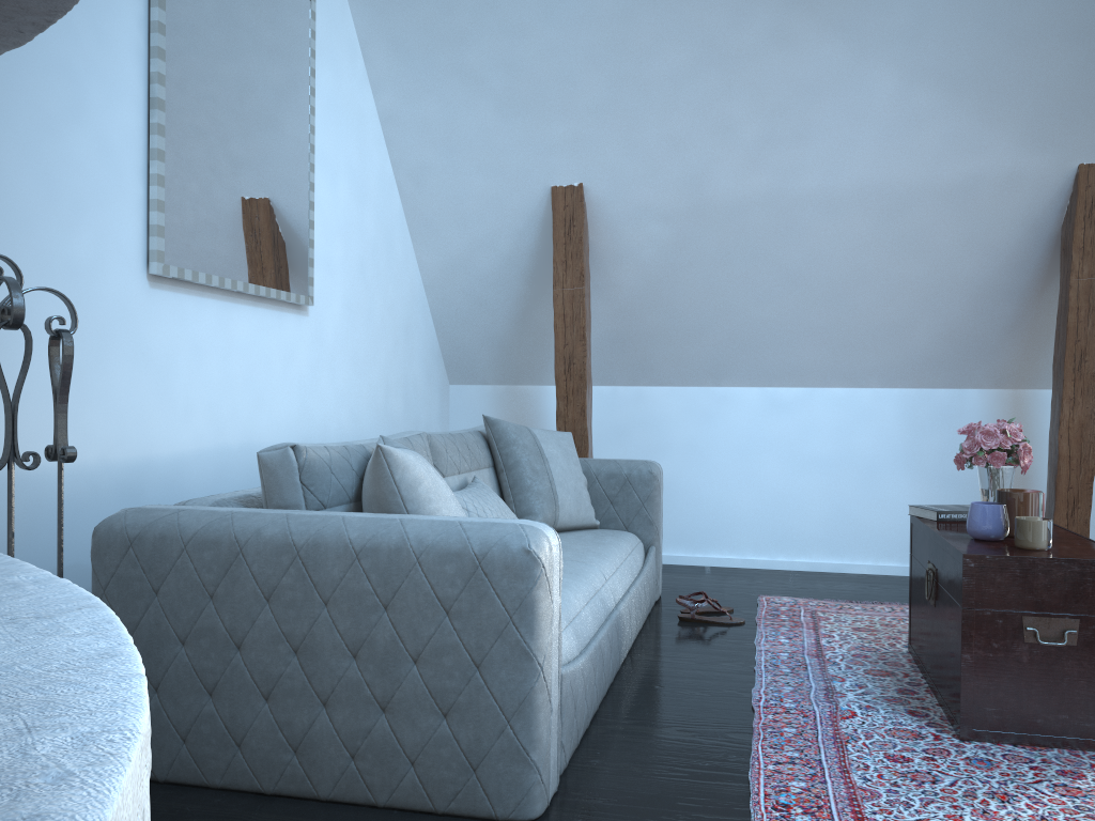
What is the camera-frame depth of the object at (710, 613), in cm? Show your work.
Edges: (678, 614), (745, 621)
True size across the view ~ 26.7 cm
Size in pixels = sqrt((745 - 678)**2 + (621 - 614)**2) = 67 px
Focal length ~ 950 px
Distance = focal length * true size / size in pixels = 950 * 26.7 / 67 = 378.6 cm
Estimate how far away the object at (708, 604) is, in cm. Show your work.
Edges: (682, 606), (732, 607)
True size across the view ~ 20.7 cm
Size in pixels = sqrt((732 - 682)**2 + (607 - 606)**2) = 50 px
Distance = focal length * true size / size in pixels = 950 * 20.7 / 50 = 393.3 cm
